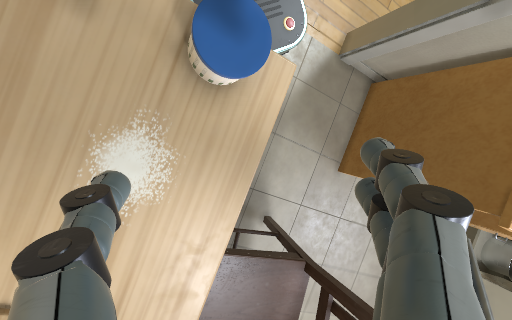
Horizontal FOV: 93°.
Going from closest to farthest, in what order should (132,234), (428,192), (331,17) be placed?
(428,192) < (132,234) < (331,17)

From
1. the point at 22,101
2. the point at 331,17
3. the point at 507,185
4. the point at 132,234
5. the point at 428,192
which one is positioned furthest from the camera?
the point at 331,17

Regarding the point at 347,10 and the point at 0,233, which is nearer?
the point at 0,233

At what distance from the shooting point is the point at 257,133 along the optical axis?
0.356 m

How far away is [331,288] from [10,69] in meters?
0.821

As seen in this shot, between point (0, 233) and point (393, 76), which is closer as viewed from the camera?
point (0, 233)

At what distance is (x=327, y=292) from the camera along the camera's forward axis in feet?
2.418

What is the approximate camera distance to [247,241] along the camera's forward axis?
125.2 cm

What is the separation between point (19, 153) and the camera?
261 millimetres

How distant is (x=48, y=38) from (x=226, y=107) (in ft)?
0.664

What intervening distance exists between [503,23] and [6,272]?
1.285m

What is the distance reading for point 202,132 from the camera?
327 millimetres

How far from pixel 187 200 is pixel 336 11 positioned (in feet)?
4.358

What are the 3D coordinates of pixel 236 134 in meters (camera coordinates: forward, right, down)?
(0.345, -0.028, -0.036)

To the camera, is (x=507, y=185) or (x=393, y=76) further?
(x=393, y=76)

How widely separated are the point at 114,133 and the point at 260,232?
2.756 feet

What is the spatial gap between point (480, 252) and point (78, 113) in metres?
2.444

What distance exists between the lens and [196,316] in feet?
1.187

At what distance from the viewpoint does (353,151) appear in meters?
1.335

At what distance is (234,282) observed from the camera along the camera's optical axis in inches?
29.30

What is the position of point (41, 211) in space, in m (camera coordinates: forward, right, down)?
(0.276, -0.243, 0.058)

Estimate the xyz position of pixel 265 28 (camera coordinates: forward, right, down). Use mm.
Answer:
(261, 10, -141)

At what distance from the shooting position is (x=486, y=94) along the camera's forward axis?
86.2 centimetres
